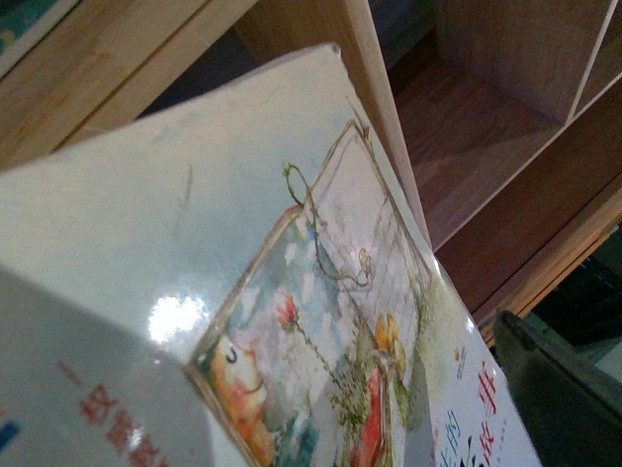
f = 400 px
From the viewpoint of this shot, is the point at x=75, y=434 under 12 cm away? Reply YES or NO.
YES

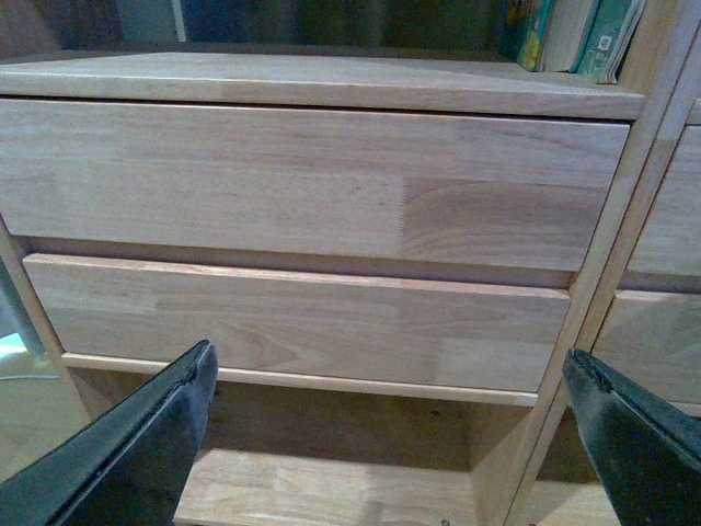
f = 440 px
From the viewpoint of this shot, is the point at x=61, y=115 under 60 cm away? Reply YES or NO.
YES

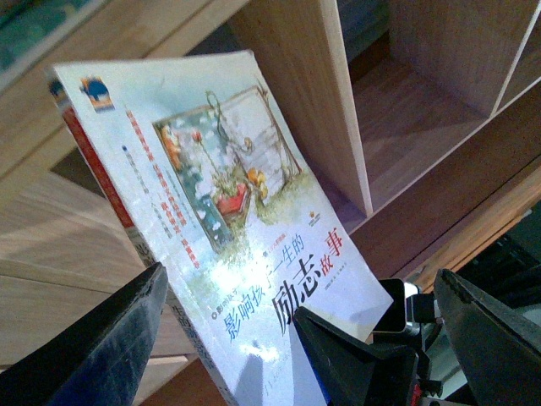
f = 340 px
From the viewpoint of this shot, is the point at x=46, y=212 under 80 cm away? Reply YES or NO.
YES

